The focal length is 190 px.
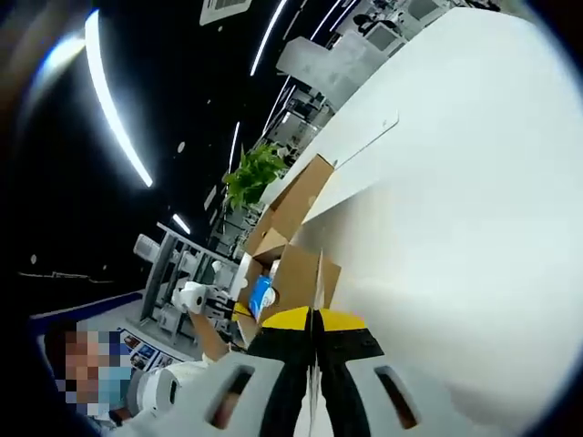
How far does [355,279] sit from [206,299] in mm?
376

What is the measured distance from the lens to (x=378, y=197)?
27.1 cm

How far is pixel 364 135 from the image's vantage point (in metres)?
0.424

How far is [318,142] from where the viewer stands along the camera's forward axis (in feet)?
3.228

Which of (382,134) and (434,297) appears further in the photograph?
(382,134)

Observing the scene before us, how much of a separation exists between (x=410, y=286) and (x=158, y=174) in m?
3.562

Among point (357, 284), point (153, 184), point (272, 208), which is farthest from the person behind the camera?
point (153, 184)

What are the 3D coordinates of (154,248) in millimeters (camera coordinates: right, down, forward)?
(-2072, 348, 1973)

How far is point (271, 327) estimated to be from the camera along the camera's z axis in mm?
80

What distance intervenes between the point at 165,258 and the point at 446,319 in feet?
9.763

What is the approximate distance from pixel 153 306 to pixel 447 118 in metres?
3.504

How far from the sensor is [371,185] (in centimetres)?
30.6

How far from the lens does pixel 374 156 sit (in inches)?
13.22

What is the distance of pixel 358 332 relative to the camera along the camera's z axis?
7.4cm

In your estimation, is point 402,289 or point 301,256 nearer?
point 402,289

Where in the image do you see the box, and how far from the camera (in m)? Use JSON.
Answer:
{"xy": [290, 248], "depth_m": 0.240}

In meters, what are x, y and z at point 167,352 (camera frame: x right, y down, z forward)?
(-1.672, 1.559, 1.411)

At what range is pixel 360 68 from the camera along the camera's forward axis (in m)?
2.065
